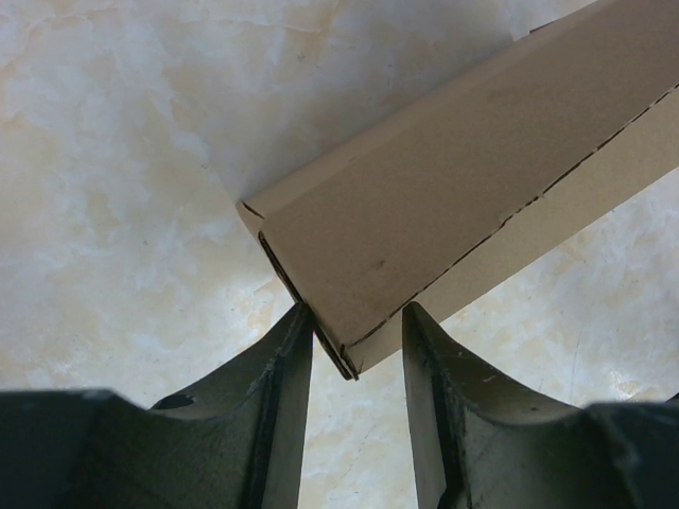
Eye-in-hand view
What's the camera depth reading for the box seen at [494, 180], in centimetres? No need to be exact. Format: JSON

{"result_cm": 16}

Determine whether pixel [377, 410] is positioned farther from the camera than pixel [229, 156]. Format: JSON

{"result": true}

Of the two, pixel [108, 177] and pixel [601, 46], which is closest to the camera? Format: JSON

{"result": "pixel [601, 46]"}

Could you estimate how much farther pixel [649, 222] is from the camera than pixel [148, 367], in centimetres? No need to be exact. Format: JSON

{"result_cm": 11}

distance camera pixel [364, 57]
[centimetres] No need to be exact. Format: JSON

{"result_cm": 33}

